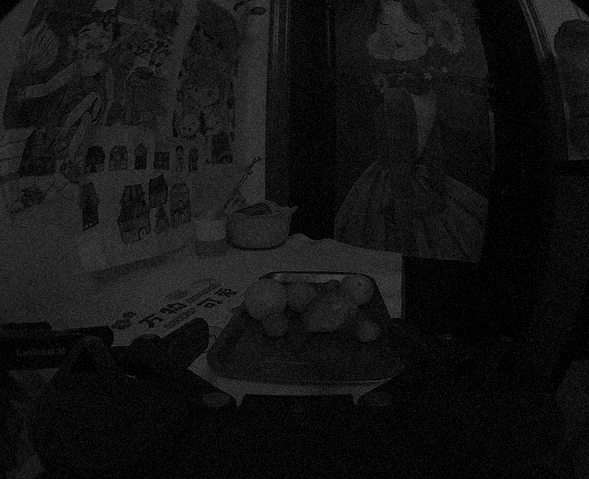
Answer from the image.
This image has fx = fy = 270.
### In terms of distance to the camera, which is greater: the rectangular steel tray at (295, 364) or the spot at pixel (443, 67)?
spot at pixel (443, 67)

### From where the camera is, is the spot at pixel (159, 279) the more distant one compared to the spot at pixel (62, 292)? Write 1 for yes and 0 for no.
1

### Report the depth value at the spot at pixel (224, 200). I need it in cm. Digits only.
76

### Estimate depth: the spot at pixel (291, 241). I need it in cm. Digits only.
80

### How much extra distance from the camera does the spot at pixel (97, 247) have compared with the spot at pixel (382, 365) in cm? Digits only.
13

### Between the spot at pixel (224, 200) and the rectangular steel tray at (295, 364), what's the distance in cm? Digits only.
60

